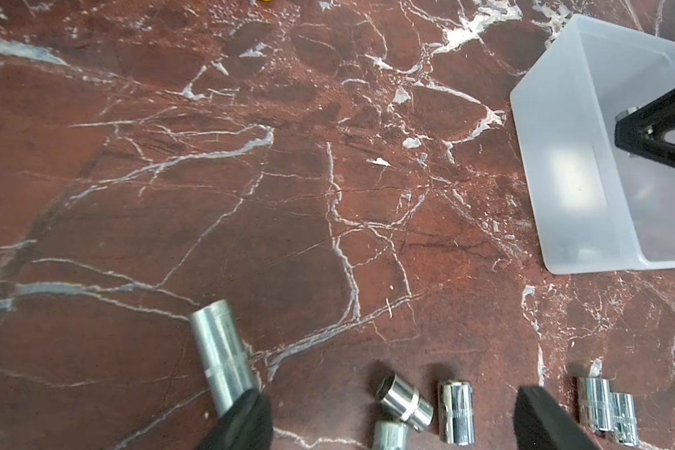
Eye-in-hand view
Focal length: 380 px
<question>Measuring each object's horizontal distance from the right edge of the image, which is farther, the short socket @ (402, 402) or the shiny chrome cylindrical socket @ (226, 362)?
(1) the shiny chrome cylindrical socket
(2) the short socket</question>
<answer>1</answer>
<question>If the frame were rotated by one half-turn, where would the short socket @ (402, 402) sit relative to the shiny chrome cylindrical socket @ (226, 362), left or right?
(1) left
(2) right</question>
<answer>1</answer>
